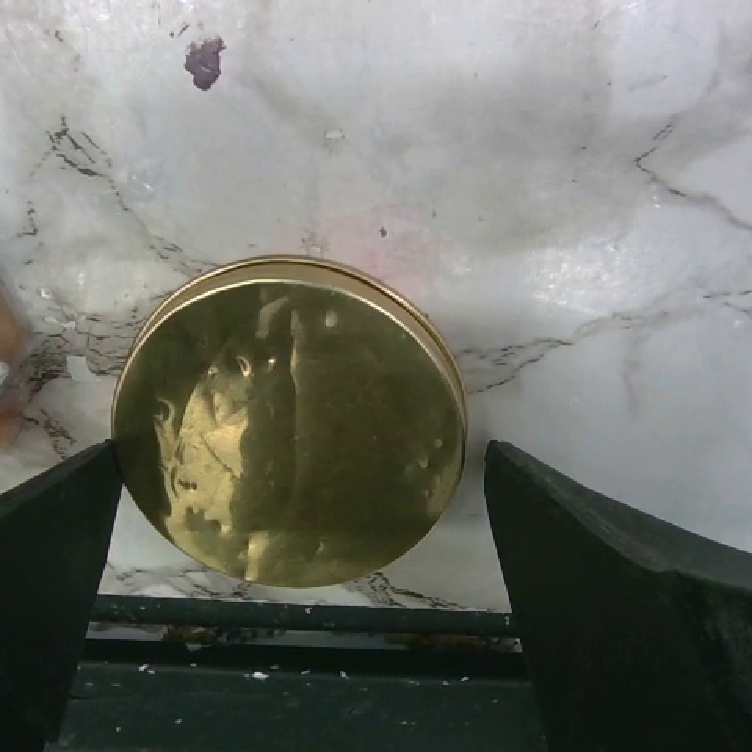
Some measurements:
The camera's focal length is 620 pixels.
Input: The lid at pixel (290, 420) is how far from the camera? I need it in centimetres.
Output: The lid at pixel (290, 420) sits about 13.6 centimetres away.
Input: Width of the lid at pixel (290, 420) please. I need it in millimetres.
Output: Maybe 80 millimetres.
